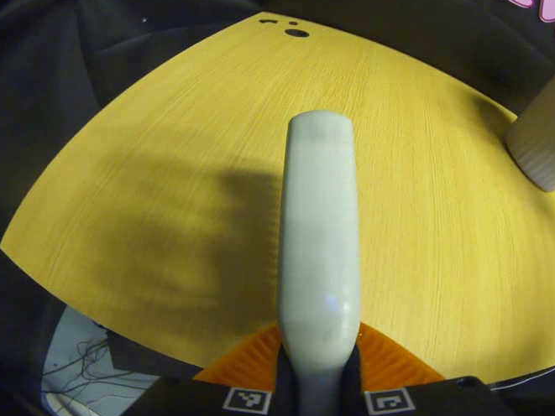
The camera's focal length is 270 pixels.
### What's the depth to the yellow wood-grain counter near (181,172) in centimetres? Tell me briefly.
25.7 cm, roughly.

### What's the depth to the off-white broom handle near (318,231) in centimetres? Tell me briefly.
11.5 cm, roughly.

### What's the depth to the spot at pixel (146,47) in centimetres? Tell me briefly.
45.4 cm, roughly.

